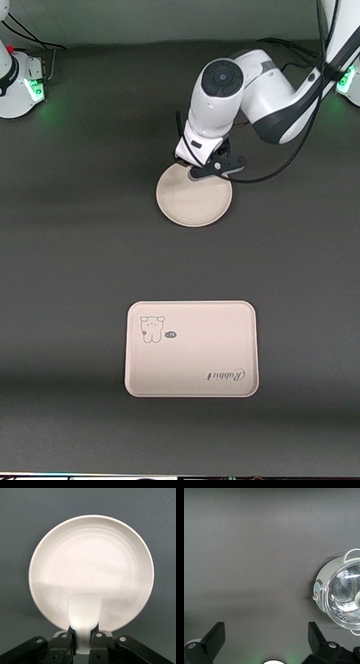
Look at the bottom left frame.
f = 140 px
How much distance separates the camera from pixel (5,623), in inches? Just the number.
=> 10.6
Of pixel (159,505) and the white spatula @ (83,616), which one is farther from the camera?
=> pixel (159,505)
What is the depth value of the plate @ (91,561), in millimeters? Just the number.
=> 238
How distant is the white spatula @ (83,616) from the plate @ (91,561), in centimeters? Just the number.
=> 11.8
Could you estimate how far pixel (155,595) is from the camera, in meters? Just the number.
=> 0.266
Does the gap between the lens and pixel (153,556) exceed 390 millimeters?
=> no
